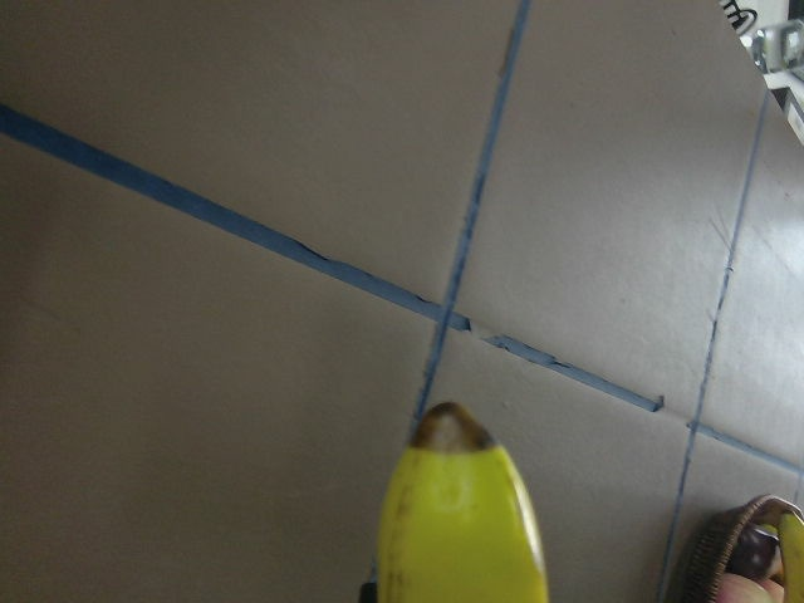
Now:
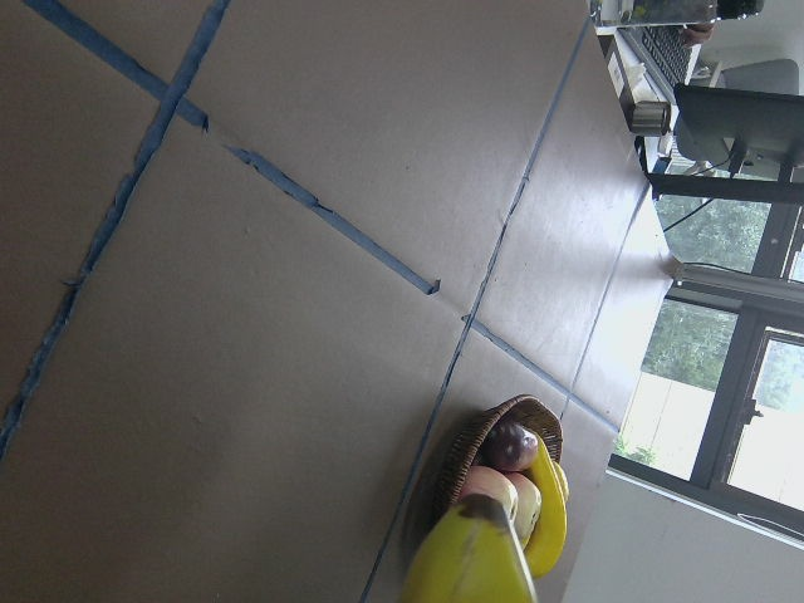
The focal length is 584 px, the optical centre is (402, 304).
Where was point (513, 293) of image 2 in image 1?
[731, 385]
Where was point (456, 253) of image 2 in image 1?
[675, 364]
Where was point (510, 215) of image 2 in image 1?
[719, 310]
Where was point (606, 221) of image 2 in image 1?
out of view
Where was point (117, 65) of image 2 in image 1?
[406, 305]
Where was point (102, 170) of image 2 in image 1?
[402, 392]
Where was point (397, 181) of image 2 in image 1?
[617, 316]
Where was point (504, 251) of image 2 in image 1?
[718, 347]
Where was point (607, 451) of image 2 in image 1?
out of view
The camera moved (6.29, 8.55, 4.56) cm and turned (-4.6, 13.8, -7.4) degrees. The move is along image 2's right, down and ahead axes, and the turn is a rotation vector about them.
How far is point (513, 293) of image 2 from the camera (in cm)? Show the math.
Match in image 1: (731, 385)
Lens distortion: small
Without the rotation = (731, 385) rotated by (4.6, -13.8, 7.4) degrees = (555, 361)
Shift in y = 361 − 293 = 68 px
Pixels from centre = 361 − 304 = 57 px
Depth = (focal length × move down − pixels from centre × move ahead) ÷ shift = (584 × 8.55 − 57 × 4.56) ÷ 68 = (4993.2 − 259.92) ÷ 68 = 4733.28 ÷ 68 = 69.6 cm
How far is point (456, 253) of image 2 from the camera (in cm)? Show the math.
Match in image 1: (675, 364)
Lens distortion: small
Without the rotation = (675, 364) rotated by (4.6, -13.8, 7.4) degrees = (511, 337)
Shift in y = 337 − 253 = 84 px
Pixels from centre = 337 − 304 = 33 px
Depth = (focal length × move down − pixels from centre × move ahead) ÷ shift = (584 × 8.55 − 33 × 4.56) ÷ 84 = (4993.2 − 150.48) ÷ 84 = 4842.72 ÷ 84 = 57.7 cm
